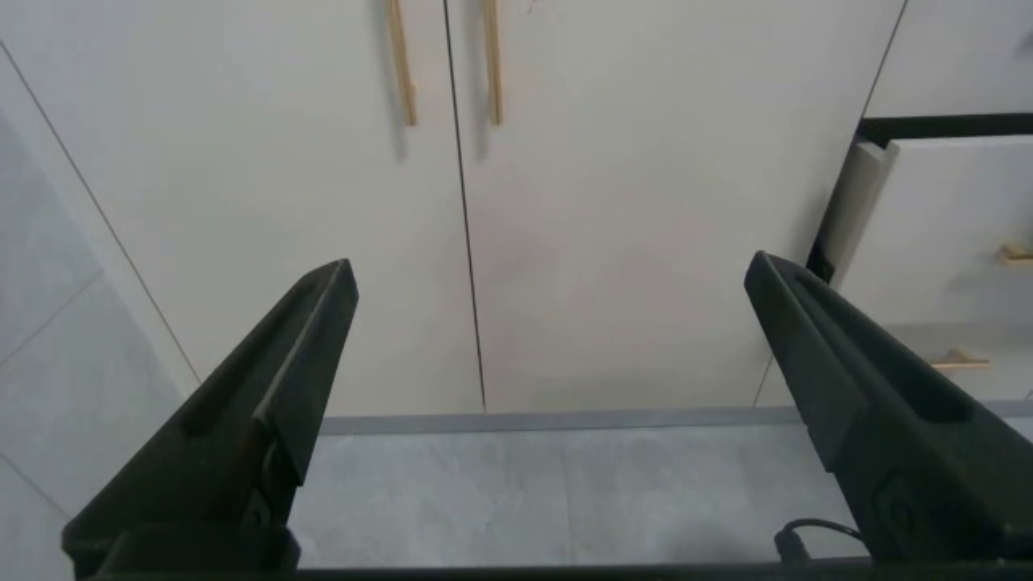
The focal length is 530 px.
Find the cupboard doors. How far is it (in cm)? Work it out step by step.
Location: (648, 210)
Edge pixels: (468, 205), (825, 205)
Apparent span = 825 - 468 = 357 px
Actual span ≈ 40.1 cm
Depth = focal length * actual span / apparent span = 530 * 40.1 / 357 = 59.5 cm
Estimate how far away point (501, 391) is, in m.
0.78
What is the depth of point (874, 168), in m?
0.55
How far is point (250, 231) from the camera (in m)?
0.60
